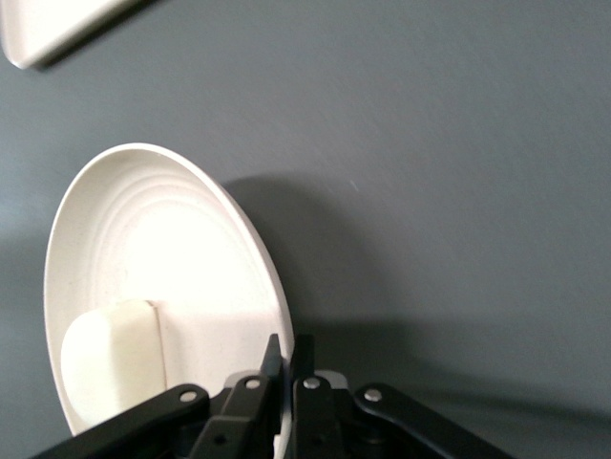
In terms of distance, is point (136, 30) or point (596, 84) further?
point (136, 30)

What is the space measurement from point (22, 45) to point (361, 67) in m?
0.343

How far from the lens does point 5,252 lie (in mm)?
385

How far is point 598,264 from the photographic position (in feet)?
0.469

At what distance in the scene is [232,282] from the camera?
0.592ft

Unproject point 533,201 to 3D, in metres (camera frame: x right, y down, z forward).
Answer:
(0.094, -0.012, 0.153)

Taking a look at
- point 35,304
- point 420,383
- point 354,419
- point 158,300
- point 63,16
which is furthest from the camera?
point 35,304

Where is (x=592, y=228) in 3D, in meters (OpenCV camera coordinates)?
(0.111, -0.001, 0.143)

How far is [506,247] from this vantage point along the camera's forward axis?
6.23 inches

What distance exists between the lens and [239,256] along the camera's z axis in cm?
17.6

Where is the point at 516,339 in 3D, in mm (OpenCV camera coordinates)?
(90, 47, 158)

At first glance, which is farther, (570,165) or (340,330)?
(340,330)

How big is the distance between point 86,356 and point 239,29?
20.0cm

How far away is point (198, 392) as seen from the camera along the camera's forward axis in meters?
0.115

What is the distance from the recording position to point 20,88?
0.354 metres

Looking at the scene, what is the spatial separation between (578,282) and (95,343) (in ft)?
0.713

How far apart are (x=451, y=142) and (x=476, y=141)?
11mm

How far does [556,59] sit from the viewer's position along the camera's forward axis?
146mm

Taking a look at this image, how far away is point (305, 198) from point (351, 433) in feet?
0.412

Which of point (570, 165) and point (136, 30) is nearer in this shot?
point (570, 165)

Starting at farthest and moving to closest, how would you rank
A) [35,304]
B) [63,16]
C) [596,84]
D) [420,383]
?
[35,304]
[63,16]
[420,383]
[596,84]

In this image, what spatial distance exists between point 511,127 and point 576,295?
2.90 inches

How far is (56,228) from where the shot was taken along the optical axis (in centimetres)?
21.1
